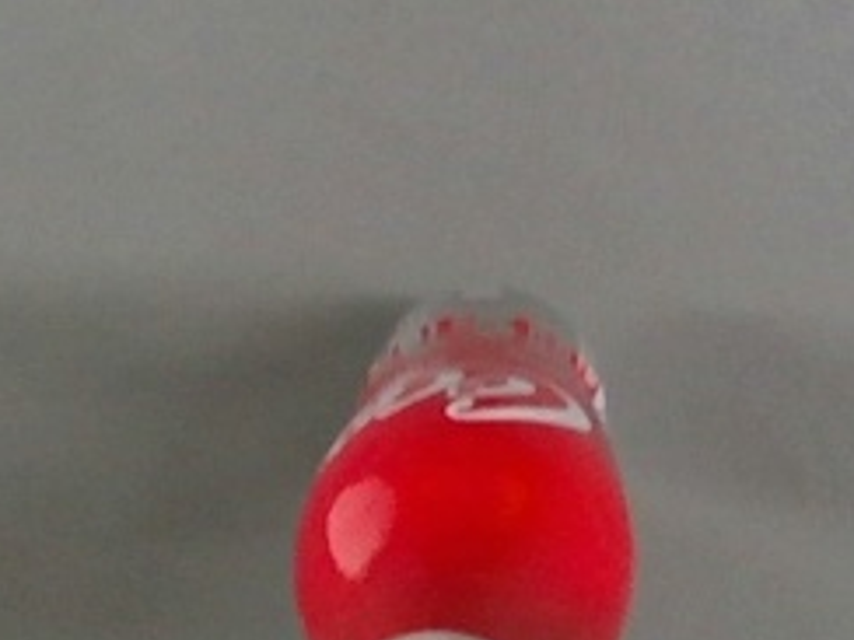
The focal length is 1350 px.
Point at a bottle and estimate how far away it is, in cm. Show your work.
Pixel: (467, 533)
Edges: (306, 629), (621, 629)
Size in the image = 621 - 306 = 315 px
Real size ≈ 4.2 cm
Distance = focal length × real size / size in the image = 1350 × 4.2 / 315 = 18.0 cm
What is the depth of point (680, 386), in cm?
38.3
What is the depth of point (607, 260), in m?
0.38
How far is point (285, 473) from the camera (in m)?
0.39
